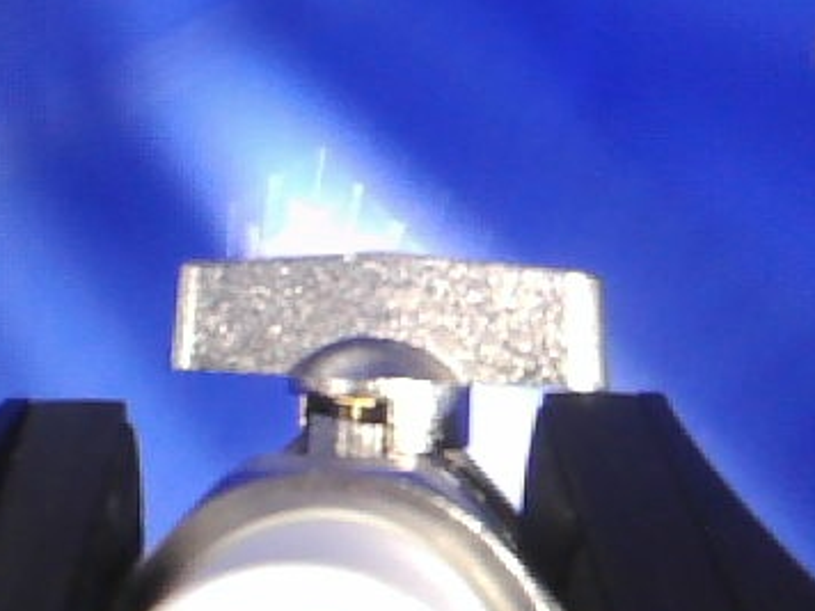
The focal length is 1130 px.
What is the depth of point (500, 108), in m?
0.414
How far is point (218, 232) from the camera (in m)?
0.395
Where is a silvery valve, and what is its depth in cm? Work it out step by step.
Location: (381, 339)
Edges: (172, 355), (600, 355)
Size in pixels = 600 - 172 = 428 px
Physical size ≈ 4.9 cm
Distance from the camera = focal length * physical size / size in pixels = 1130 * 4.9 / 428 = 12.9 cm
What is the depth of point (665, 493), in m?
0.091
